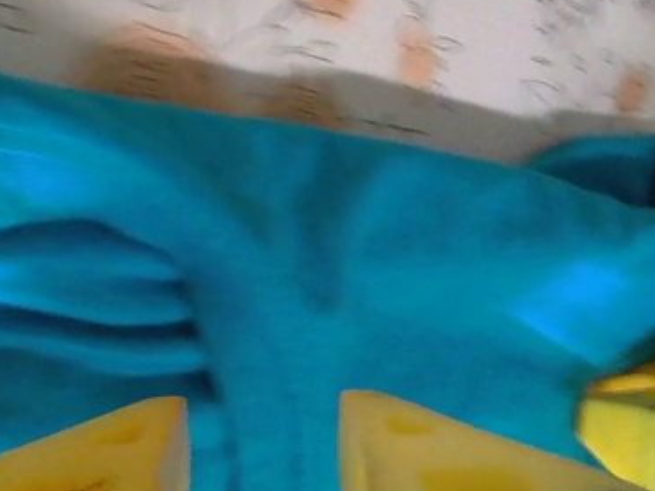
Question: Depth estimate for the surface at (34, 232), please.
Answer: 126 mm

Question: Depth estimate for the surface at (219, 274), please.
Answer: 146 mm

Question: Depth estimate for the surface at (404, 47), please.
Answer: 189 mm

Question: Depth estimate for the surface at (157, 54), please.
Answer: 148 mm

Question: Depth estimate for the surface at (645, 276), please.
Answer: 223 mm

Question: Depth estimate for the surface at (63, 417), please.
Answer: 139 mm

